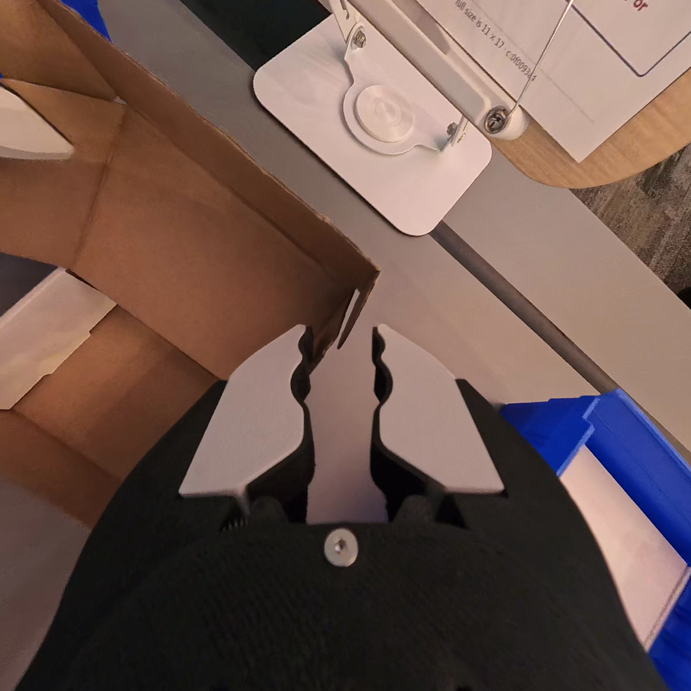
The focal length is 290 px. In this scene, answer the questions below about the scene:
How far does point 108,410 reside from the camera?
0.712 ft

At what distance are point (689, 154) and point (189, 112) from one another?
2.512 m

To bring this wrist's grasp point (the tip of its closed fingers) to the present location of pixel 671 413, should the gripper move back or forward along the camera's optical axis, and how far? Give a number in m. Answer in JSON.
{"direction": "forward", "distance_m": 0.189}

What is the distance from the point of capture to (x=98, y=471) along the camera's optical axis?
0.682 ft

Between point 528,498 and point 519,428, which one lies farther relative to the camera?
point 519,428

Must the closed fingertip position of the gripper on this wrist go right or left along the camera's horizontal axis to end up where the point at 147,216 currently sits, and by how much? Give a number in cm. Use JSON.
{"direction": "left", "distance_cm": 10.8}

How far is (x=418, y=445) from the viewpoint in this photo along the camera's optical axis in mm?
73

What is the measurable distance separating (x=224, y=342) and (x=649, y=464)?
31.3 cm

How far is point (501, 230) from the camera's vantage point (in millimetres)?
319

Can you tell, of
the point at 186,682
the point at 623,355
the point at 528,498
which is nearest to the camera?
the point at 186,682

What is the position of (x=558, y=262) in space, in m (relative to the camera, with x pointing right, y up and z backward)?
(0.242, 0.094, -0.329)

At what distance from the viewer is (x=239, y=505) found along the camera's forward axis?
2.48 inches

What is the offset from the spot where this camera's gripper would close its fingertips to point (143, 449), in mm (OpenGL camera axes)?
(-151, -85, -73)

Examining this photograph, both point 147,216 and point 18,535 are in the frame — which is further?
point 18,535

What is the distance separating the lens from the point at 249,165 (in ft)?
0.362

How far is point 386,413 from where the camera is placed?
0.082 metres

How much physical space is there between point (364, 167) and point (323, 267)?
0.194 m

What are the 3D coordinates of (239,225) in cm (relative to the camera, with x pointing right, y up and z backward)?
(-5.7, 6.4, -15.5)

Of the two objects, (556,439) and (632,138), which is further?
(556,439)

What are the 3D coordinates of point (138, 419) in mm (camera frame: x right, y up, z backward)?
(-158, -56, -221)

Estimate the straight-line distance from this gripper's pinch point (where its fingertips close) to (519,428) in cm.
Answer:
19.0

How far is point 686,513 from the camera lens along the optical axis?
0.218 meters

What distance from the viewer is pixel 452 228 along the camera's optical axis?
306 mm

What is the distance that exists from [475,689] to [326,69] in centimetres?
41.5

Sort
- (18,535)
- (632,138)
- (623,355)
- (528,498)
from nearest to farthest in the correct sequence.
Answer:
(528,498)
(632,138)
(18,535)
(623,355)

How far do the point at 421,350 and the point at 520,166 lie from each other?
0.151 metres

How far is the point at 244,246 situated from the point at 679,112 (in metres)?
0.217
